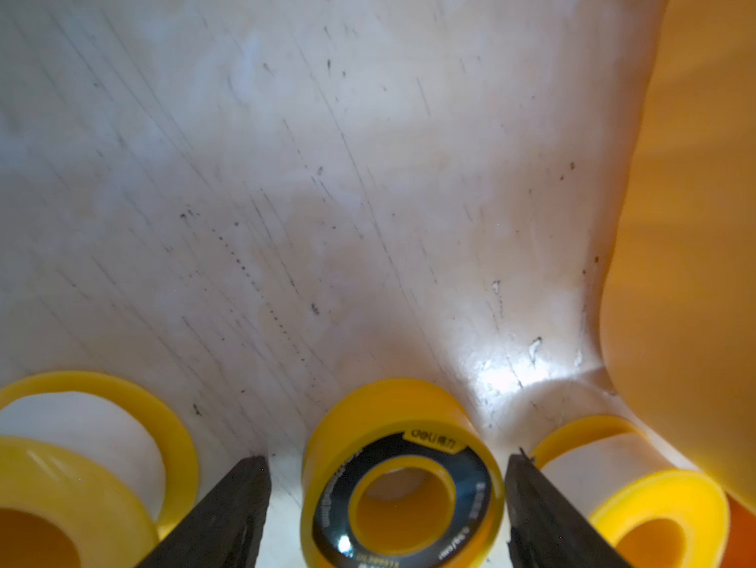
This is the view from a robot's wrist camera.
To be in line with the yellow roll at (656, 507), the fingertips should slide 74 millimeters right.
